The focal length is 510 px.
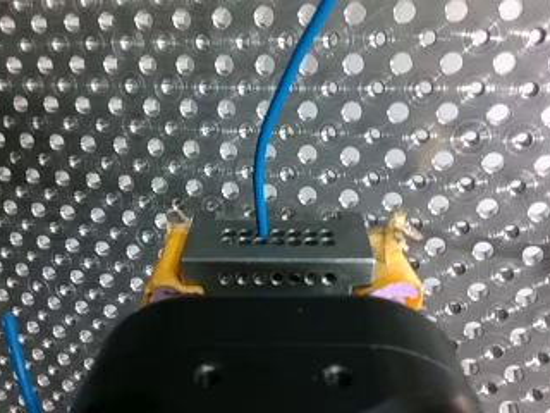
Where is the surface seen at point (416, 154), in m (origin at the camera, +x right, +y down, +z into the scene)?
(0.062, -0.023, 0.225)

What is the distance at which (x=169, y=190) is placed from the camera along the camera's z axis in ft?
0.881

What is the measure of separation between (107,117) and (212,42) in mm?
70

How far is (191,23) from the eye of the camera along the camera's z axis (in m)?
0.238

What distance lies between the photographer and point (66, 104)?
0.888ft

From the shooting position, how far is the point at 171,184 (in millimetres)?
267

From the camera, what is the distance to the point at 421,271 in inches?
9.48

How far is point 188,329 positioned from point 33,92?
23.8 centimetres

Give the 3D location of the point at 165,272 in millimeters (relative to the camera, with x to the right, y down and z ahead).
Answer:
(-27, 17, 128)

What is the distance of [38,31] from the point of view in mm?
263

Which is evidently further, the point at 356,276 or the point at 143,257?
the point at 143,257

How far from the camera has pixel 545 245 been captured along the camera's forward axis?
0.725 ft

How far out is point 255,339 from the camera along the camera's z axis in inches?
3.18

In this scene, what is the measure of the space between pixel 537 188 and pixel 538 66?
0.049 meters

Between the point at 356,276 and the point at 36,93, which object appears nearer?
the point at 356,276

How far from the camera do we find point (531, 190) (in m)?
0.216

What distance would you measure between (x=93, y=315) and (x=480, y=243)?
0.729 feet

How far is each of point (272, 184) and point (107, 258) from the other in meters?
0.112

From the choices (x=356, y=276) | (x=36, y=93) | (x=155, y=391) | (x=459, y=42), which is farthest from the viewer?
(x=36, y=93)

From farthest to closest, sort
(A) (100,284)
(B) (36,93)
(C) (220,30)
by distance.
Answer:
(A) (100,284), (B) (36,93), (C) (220,30)

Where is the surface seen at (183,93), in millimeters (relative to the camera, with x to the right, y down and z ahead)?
(-44, -54, 250)

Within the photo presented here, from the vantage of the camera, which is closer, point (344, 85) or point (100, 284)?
point (344, 85)

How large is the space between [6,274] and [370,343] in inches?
11.97
